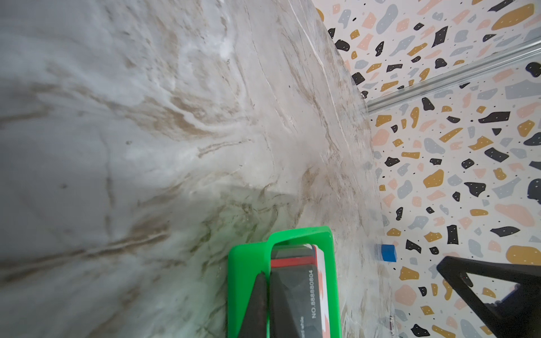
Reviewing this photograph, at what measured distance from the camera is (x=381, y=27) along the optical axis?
43.7 centimetres

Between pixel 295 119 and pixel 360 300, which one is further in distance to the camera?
pixel 360 300

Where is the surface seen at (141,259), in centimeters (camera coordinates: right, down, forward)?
(-6.0, 3.6, 8.9)

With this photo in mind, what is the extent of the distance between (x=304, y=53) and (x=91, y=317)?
0.335 meters

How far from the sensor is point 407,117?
2.161 feet

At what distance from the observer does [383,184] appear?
2.236ft

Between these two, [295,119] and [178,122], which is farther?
[295,119]

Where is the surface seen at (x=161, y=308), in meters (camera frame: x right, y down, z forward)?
(-0.052, 0.060, 0.093)

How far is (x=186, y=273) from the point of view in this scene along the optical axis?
0.344 ft

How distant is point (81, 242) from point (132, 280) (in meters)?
0.026

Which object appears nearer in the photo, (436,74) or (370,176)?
(370,176)

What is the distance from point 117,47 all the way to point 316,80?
0.277m

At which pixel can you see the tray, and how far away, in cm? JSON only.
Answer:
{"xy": [248, 257], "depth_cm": 10.7}

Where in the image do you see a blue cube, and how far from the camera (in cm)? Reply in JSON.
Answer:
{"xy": [389, 253], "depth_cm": 50.9}

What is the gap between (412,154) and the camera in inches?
25.24

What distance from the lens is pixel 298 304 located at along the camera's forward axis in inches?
4.71

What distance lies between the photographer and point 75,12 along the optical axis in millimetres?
84

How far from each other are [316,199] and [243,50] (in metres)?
0.175

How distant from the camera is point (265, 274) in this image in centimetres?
9.5
